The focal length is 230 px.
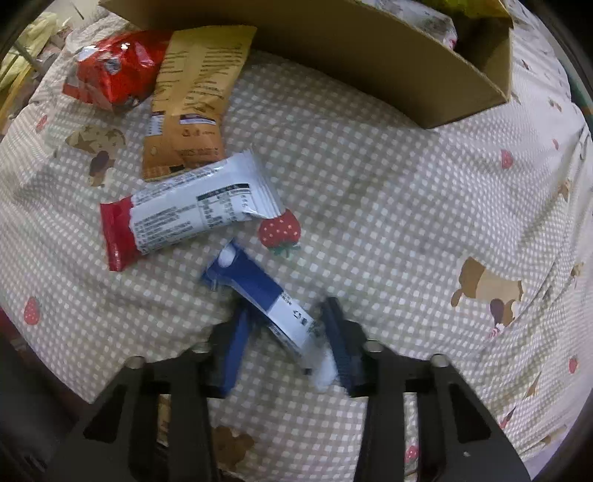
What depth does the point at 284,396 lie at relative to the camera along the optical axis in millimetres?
101

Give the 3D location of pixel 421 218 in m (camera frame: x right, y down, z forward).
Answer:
(0.075, -0.016, 0.111)

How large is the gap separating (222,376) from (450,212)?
0.468 feet

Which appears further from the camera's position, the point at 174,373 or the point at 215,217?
the point at 215,217

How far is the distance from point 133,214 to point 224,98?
0.075 m

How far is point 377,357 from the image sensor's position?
70mm

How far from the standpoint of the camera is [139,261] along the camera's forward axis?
10.5 centimetres

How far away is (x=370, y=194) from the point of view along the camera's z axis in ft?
0.368

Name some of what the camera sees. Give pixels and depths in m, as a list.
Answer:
- red-and-white bar [185, 211]: 0.097 m
- blue-and-white snack bar [267, 296]: 0.103 m

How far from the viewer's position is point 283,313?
103mm

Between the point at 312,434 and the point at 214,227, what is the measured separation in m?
0.124

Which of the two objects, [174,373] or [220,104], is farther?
[220,104]

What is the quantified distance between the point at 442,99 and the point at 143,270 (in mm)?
193

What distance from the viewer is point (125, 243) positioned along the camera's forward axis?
97 millimetres

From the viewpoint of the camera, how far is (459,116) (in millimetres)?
92

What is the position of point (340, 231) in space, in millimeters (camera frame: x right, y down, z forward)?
(27, -7, 113)

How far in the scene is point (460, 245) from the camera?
0.110m
